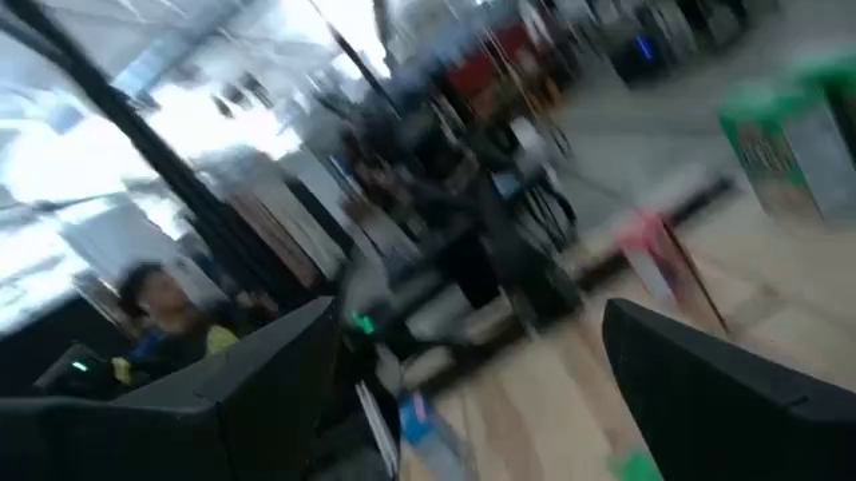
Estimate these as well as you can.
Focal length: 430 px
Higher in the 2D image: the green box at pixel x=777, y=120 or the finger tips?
the green box at pixel x=777, y=120
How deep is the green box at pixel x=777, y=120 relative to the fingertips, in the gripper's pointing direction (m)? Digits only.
0.264
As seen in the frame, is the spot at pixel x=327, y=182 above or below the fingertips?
above
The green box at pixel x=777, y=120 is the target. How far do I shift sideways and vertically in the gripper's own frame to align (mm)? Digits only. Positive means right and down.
+268, -28
